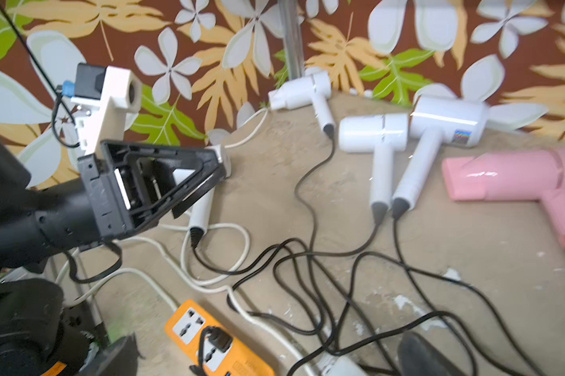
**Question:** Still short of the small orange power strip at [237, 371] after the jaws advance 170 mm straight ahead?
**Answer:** No.

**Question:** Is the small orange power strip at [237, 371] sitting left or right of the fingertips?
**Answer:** Left.

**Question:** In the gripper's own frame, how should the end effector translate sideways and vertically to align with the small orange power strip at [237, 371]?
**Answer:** Left by 34 mm, down by 208 mm.

